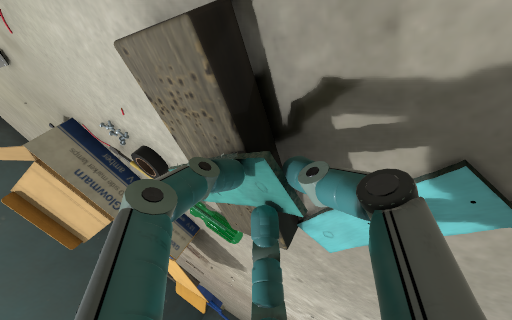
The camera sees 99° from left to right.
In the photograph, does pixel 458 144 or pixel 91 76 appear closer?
pixel 458 144

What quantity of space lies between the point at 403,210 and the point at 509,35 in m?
0.075

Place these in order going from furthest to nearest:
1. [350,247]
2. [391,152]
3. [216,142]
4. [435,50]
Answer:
1. [350,247]
2. [216,142]
3. [391,152]
4. [435,50]

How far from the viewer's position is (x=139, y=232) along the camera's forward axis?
0.063 metres

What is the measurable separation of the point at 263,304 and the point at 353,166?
3.96 inches

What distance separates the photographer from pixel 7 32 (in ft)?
0.967

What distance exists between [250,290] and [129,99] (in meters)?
0.662

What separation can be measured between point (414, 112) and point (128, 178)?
0.474 m

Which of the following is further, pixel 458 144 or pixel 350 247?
pixel 350 247

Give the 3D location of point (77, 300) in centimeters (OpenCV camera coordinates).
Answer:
(-100.9, 79.4, 124.1)

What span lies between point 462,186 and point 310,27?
0.372 ft

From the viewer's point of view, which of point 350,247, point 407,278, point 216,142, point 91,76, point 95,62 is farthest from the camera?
point 91,76

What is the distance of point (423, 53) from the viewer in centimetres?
9.1

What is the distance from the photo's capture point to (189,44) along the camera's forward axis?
0.344 ft

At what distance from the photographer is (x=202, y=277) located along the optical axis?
1.176 m

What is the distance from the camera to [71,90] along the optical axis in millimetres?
319

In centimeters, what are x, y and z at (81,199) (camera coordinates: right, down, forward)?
(-38.7, 8.7, 48.7)

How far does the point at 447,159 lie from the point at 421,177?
17mm

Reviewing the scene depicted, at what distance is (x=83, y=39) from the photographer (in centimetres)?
21.3

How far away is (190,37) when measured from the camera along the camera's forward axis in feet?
0.334

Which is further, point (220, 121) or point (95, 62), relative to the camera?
point (95, 62)

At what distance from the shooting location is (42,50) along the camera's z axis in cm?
27.7

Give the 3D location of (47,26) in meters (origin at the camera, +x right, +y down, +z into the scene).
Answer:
(-0.219, -0.140, 0.231)
